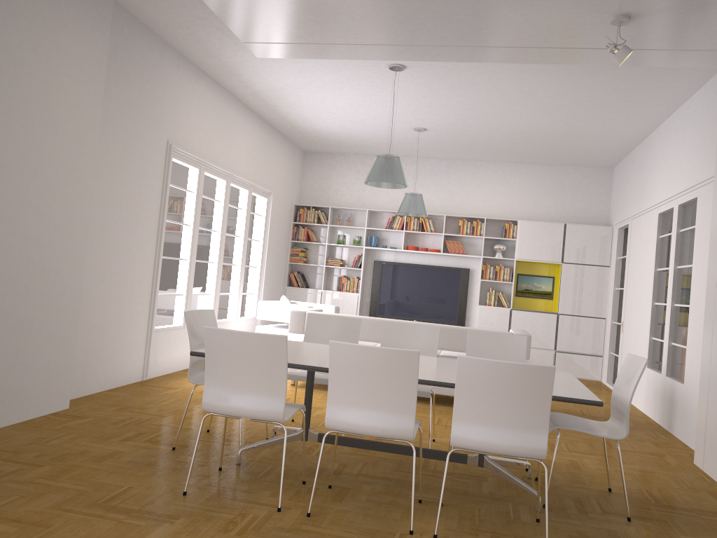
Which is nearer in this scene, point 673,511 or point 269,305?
point 673,511

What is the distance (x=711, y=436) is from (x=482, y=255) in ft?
18.8

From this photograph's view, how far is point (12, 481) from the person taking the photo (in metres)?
3.34

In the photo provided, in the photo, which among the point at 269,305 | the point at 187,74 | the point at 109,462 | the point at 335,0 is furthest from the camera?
the point at 269,305

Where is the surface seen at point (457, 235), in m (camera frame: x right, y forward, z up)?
(1.66, 10.42, 0.34)

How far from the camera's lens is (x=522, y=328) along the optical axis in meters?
10.1

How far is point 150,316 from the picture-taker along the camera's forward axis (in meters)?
6.48

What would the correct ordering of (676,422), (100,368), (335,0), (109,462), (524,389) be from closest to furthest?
(524,389), (109,462), (335,0), (100,368), (676,422)

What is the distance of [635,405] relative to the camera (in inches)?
304

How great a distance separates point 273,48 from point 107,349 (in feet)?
10.5

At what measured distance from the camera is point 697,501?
4.12 m

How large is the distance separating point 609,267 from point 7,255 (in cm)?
856

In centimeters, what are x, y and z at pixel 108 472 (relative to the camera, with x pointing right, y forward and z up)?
(-146, 362, -126)

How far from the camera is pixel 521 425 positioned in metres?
3.07

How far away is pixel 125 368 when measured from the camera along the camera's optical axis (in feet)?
20.1

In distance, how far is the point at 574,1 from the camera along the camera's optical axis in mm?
4332

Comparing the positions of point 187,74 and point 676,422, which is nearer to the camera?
point 676,422

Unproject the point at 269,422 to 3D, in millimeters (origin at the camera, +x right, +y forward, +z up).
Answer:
(-484, 3393, -907)

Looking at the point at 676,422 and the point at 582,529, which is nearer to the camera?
the point at 582,529

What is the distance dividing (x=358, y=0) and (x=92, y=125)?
234 cm

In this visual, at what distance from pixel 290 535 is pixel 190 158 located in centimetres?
504

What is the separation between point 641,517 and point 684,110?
4765mm

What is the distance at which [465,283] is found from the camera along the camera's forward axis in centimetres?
1055
